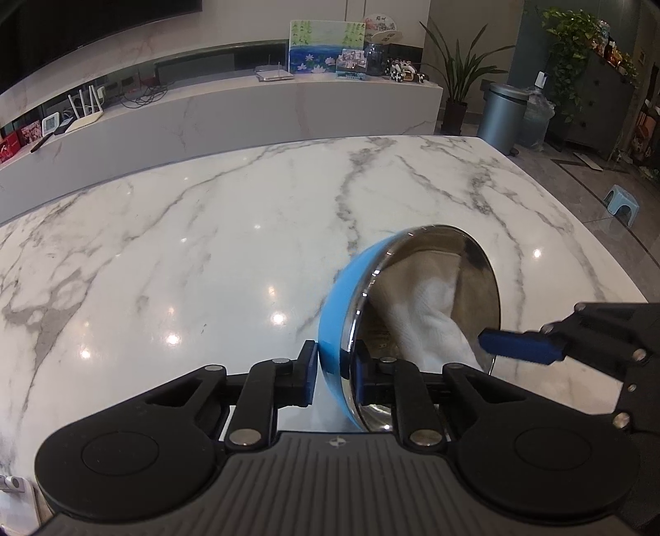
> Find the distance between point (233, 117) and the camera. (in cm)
Roughly 117.2 cm from the viewpoint.
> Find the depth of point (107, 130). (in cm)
Approximately 95.4 cm.
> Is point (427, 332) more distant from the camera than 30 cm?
No
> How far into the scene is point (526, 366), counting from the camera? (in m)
Roughly 0.227 m.
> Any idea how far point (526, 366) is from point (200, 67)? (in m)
Somewhere around 1.686 m.
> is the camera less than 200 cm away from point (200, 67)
Yes
